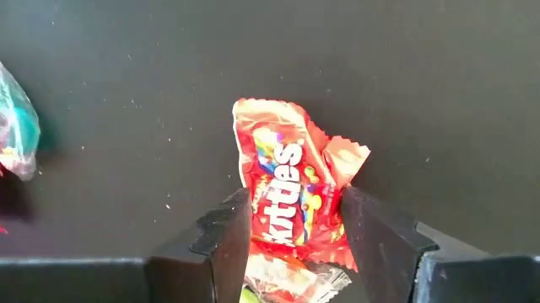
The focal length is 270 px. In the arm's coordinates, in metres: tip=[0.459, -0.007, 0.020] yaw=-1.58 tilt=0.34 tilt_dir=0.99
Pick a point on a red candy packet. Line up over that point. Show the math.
Red candy packet: pixel (300, 164)
Spot straight below the gripper: (302, 197)
Gap right in the image ≈ 0.000 m
Gap up in the image ≈ 0.014 m
Image right, in the arm's axes = (cos(yaw), sin(yaw)) = (cos(-1.58), sin(-1.58)) = (-0.009, -1.000)
Image up, in the arm's axes = (-sin(yaw), cos(yaw)) = (1.000, -0.009)
Move = gap right · image right + gap up · image up = 0.000 · (-0.009, -1.000) + 0.014 · (1.000, -0.009) = (0.014, 0.000) m
Target = tip + move = (0.459, -0.007) + (0.014, 0.000) = (0.473, -0.007) m
Distance to move = √(0.014² + 0.000²) = 0.014 m
Lined up already (within 0.02 m)? 0.014 < 0.02, so yes
